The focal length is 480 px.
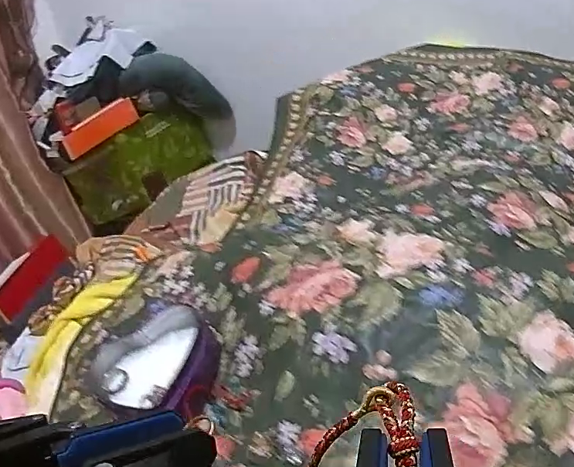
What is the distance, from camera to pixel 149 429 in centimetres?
18.3

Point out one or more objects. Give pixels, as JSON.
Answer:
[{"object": "red cord bracelet", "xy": [401, 435]}]

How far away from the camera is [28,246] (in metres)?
1.746

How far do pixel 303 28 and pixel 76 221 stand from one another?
3.747ft

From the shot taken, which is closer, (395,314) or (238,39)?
(395,314)

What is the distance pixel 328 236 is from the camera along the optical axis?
15.12 inches

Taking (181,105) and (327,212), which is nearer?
(327,212)

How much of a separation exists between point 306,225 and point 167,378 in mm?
220

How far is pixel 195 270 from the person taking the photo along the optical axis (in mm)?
454

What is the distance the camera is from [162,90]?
5.569 ft

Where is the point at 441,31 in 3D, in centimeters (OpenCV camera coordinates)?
(45.1, -66.8, 138.7)

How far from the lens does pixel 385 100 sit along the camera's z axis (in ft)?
2.467

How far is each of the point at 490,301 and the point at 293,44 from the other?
155.1 cm

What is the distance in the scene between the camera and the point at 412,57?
815 mm

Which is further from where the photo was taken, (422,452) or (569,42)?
(569,42)

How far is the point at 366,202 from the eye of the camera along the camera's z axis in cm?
62.9

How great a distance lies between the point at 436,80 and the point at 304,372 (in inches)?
25.23

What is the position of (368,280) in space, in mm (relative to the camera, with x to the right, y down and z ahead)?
(56, 32, 326)
